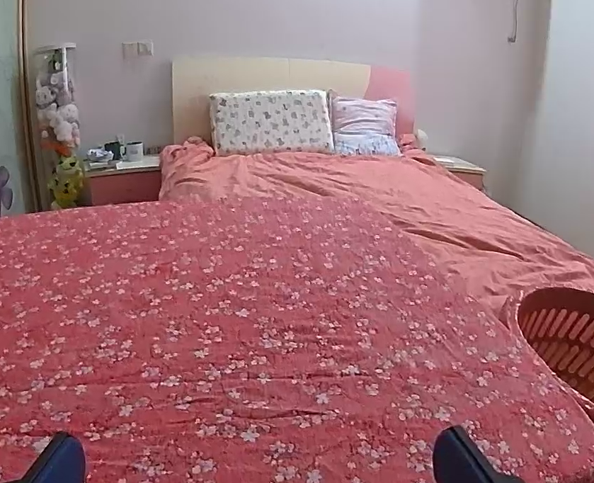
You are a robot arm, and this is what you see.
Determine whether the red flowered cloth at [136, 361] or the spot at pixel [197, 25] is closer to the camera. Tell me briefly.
Closer: the red flowered cloth at [136, 361]

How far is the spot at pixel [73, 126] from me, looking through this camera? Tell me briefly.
Somewhere near 2.14 m.

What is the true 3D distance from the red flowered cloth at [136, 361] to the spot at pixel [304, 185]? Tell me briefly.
About 1.53 m, straight-line.

